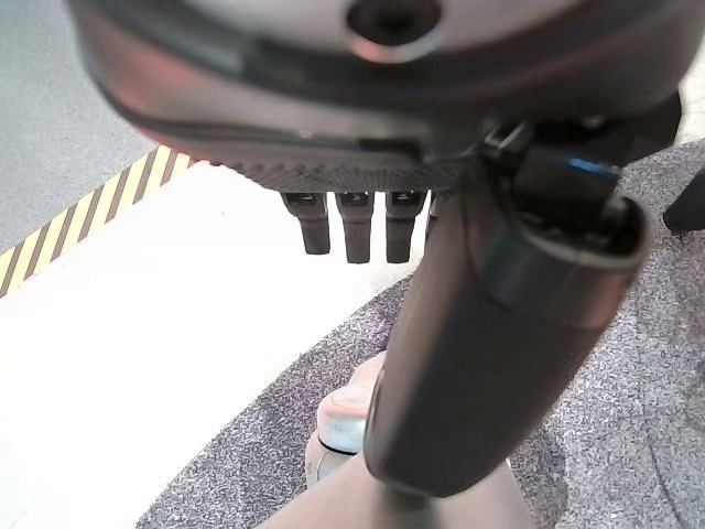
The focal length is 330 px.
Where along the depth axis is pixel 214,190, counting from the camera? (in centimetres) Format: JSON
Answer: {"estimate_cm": 57.8}
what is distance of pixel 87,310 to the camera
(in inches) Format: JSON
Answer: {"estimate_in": 21.7}
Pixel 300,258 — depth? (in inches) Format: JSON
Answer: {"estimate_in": 21.2}
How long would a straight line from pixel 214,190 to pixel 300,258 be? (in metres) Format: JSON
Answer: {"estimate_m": 0.202}
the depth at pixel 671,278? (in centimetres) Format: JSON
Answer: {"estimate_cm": 48.1}
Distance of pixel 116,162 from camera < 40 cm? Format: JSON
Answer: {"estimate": false}
